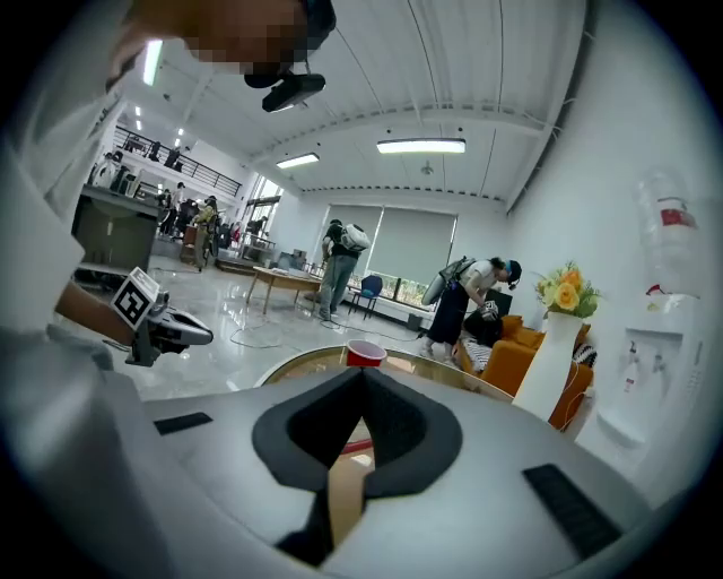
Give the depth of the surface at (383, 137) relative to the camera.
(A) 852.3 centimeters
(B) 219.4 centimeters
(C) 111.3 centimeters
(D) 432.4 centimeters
B
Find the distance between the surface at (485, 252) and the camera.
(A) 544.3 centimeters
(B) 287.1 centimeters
B
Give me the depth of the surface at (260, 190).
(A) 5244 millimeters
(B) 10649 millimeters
A
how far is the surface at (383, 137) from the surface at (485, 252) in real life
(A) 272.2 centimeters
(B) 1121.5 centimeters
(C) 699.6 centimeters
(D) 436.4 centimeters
A
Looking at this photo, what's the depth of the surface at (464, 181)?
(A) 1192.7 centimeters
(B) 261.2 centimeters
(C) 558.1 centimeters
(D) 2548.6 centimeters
B
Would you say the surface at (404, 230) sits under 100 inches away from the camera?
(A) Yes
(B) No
B
